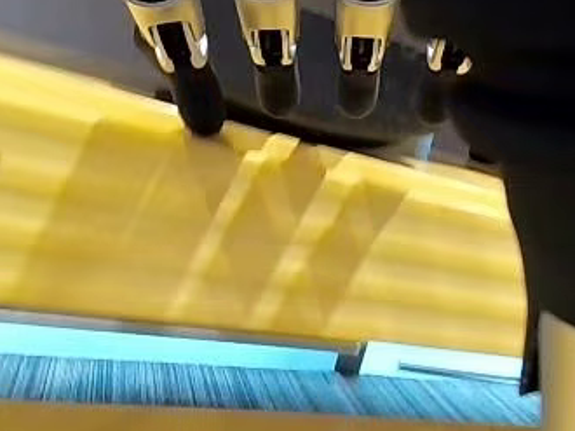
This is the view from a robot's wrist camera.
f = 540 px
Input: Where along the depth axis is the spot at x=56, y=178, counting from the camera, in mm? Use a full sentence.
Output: The camera is separated from the spot at x=56, y=178 by 113 mm.
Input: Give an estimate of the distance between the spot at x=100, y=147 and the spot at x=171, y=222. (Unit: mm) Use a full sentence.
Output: The segment joining the spot at x=100, y=147 and the spot at x=171, y=222 has a length of 22 mm.
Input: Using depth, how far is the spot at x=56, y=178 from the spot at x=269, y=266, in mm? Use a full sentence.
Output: The spot at x=269, y=266 lies at a distance from the spot at x=56, y=178 of about 51 mm.
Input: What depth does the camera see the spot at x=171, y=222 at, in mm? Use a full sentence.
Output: From the lens, the spot at x=171, y=222 is about 123 mm away.
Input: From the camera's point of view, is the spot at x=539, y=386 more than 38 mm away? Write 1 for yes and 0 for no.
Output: 1
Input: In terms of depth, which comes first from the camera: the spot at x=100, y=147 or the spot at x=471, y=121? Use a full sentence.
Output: The spot at x=100, y=147 and the spot at x=471, y=121 differ in depth, and the closer of them is the spot at x=471, y=121.
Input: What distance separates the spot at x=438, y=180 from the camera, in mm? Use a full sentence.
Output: Along the camera's viewing axis, the spot at x=438, y=180 is 147 mm out.
